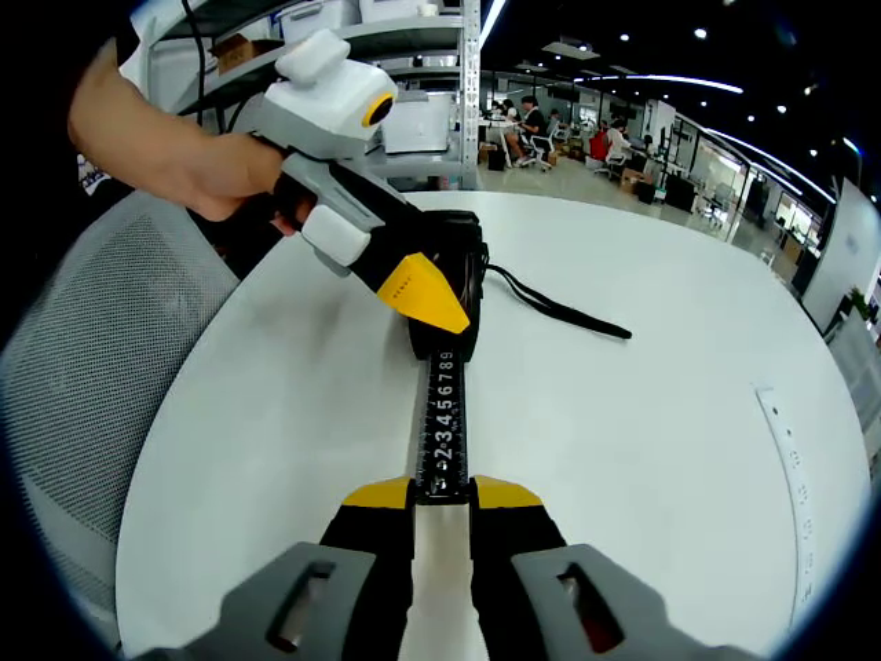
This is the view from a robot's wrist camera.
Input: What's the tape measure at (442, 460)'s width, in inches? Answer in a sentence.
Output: A grasp on the tape measure at (442, 460) requires a jaw opening of about 0.8 inches.
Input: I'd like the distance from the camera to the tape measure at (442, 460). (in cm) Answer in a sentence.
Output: The tape measure at (442, 460) appears at a camera distance of 12.1 centimeters.
